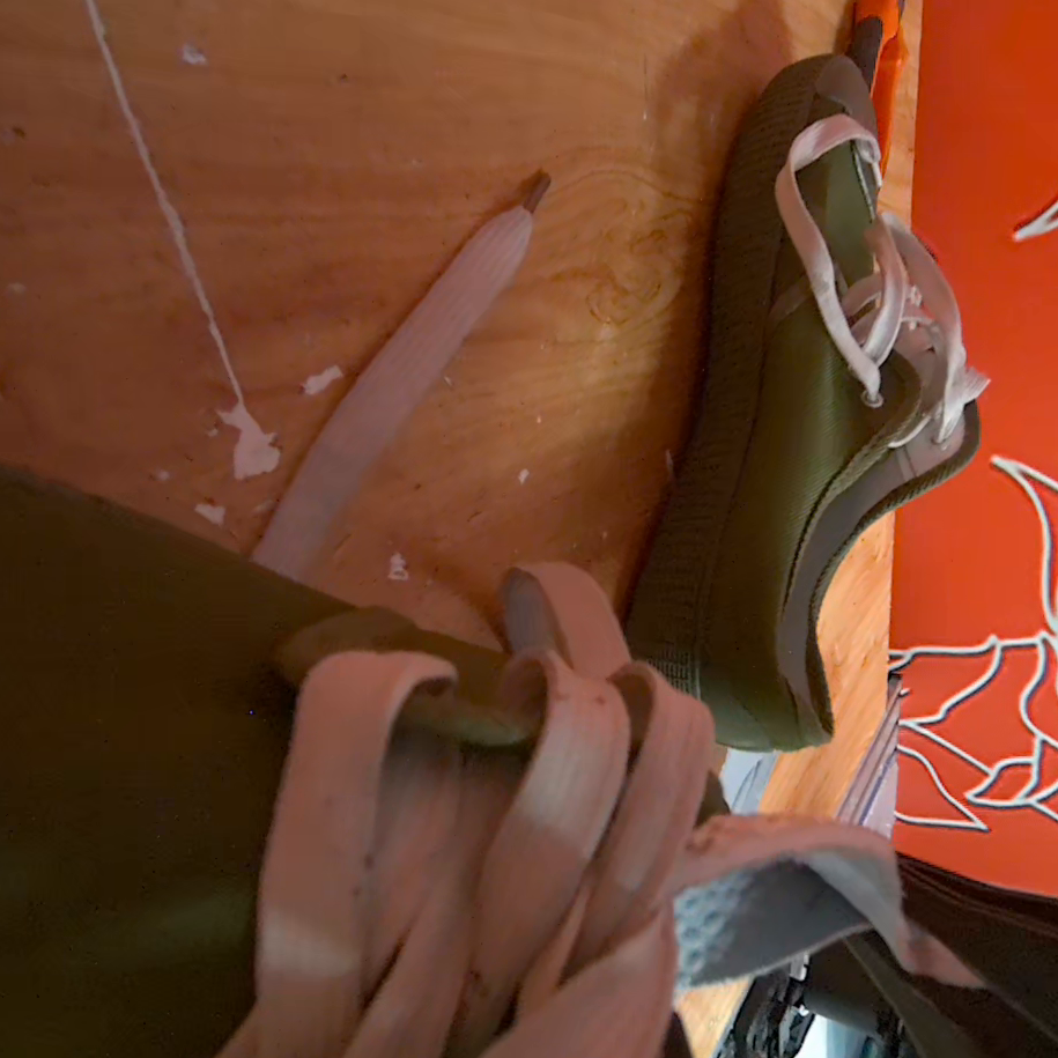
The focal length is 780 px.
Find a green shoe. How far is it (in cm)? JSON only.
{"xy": [838, 421], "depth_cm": 26.7}
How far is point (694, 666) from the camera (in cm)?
25.5
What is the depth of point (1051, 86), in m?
0.564
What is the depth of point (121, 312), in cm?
12.6
